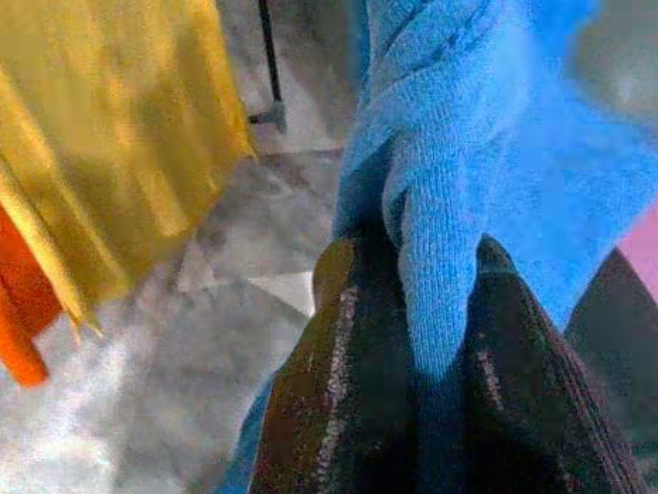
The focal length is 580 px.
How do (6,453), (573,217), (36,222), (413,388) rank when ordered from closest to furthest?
(413,388) < (573,217) < (36,222) < (6,453)

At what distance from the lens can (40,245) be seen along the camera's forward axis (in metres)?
0.577

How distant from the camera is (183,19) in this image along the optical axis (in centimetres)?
68.4

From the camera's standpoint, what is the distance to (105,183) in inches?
25.37

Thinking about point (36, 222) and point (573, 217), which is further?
point (36, 222)

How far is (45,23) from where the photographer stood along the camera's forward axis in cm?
50.6

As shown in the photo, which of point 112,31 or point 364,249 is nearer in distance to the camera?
point 364,249

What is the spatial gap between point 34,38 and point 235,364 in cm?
50.7

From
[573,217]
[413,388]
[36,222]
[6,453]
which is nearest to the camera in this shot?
[413,388]

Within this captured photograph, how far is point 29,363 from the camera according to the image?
72.1cm

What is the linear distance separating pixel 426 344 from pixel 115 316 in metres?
0.905

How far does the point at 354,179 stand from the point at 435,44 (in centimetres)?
2.2

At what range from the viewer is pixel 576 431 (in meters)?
0.055

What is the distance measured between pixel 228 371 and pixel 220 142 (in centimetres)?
34.1

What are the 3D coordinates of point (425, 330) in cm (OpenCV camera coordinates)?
(1.1, 0.9, 6.5)

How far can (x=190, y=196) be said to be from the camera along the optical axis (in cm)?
84.3

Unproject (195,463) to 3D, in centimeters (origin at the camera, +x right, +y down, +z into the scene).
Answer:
(-17.4, 28.4, 77.0)

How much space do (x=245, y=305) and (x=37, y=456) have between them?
0.337 meters

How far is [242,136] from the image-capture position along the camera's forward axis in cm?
94.0

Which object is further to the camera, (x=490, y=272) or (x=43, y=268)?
(x=43, y=268)

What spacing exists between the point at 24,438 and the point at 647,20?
2.876 feet

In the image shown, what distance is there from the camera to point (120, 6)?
584 mm

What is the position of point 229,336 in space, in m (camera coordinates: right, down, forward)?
(-0.148, 0.133, 0.874)
